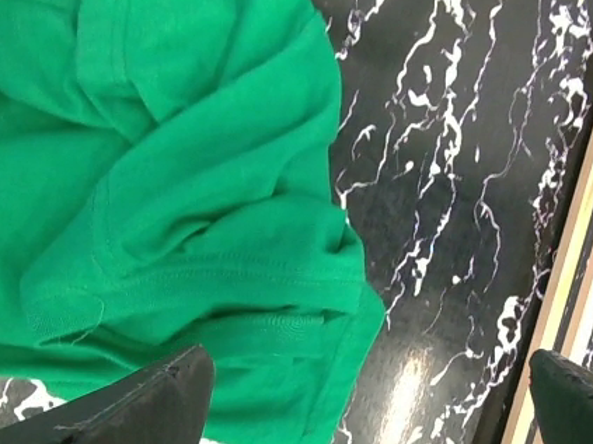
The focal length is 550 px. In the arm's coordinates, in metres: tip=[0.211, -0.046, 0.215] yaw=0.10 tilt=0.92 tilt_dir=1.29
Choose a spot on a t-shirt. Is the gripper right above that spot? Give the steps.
T-shirt: at (133, 114)
Where the gripper would land: (248, 309)
Error right in the image ≈ -0.055 m
Error up in the image ≈ 0.093 m
Image right, in the arm's axes = (cos(yaw), sin(yaw)) = (cos(0.10), sin(0.10)) = (0.995, 0.100)
Image up, in the arm's axes = (-sin(yaw), cos(yaw)) = (-0.100, 0.995)
Move = error right × image right + error up × image up = -0.055 × (0.995, 0.100) + 0.093 × (-0.100, 0.995) = (-0.064, 0.087) m
Goal = tip + move = (0.211, -0.046) + (-0.064, 0.087) = (0.147, 0.041) m
Distance to move = √((-0.064)² + 0.087²) = 0.108 m
Lined up (within 0.02 m)? 0.108 ≥ 0.02, so no
